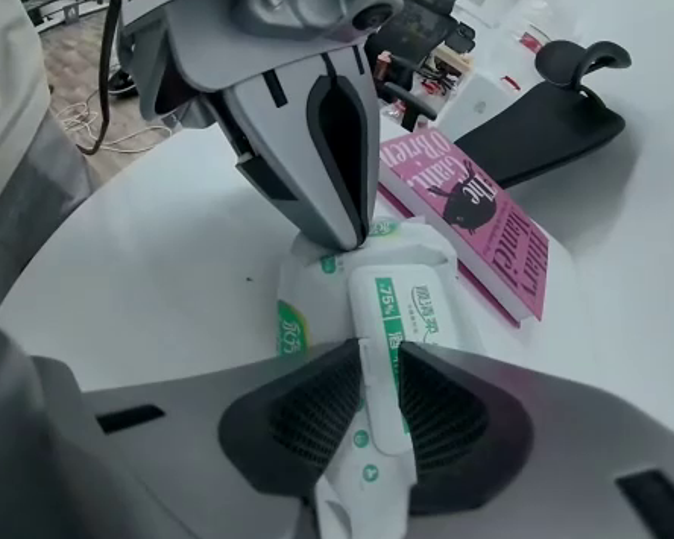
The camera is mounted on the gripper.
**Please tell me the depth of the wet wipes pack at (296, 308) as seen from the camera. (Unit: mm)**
135

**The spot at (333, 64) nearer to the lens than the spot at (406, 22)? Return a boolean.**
true

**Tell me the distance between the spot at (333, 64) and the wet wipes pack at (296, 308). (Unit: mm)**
130

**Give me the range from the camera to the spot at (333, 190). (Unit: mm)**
106

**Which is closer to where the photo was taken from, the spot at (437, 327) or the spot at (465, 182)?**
spot at (437, 327)

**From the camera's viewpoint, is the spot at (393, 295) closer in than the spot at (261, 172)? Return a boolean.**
false

